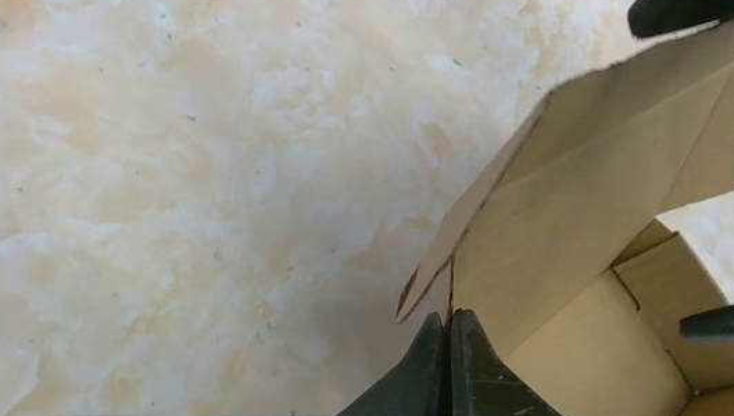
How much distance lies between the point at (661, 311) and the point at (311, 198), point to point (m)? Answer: Around 0.199 m.
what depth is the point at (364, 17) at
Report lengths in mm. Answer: Around 352 mm.
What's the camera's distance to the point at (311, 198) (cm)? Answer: Around 29.6 cm.
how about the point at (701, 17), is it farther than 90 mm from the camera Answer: Yes.
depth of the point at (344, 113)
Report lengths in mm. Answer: Around 322 mm.
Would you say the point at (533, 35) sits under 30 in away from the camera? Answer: Yes.
